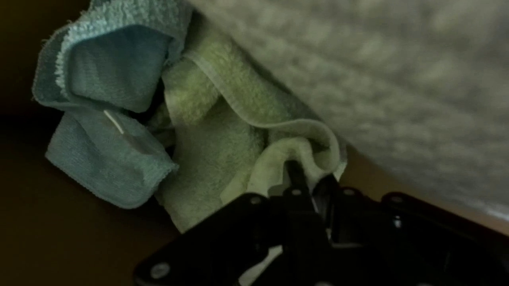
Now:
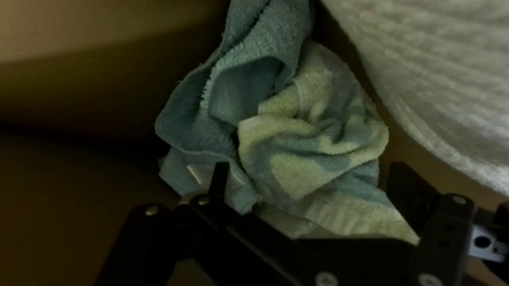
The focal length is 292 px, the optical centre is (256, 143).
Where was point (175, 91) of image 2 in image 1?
[44, 50]
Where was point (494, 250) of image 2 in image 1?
on the gripper
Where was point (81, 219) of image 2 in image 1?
out of view
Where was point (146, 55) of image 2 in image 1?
out of view
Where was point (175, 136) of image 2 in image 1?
[56, 105]
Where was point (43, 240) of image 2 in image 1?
out of view
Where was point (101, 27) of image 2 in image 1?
out of view
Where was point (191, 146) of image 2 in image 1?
[79, 117]
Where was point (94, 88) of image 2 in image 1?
out of view
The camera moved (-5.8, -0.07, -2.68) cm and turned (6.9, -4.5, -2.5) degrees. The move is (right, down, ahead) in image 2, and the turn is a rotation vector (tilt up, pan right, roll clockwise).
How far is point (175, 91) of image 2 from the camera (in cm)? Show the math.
In image 1: (44, 50)
Lens distortion: small
Without the rotation = (44, 50) rotated by (-6.9, 4.5, 2.5) degrees = (86, 83)
Disparity in x = 86 - 175 = -89 px
Pixels from centre = 86 - 256 = -170 px
Depth = (focal length * move right - pixels from centre * move ahead) / disparity = (292 * (-5.8) - (-170) * (-2.68)) / (-89) = (-1693.6 - 455.6) / (-89) = -2149.2 / (-89) = 24.1 cm
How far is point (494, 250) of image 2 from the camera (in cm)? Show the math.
In image 1: it moves with the camera, so can't triangulate
Depth ~ 11.3 cm
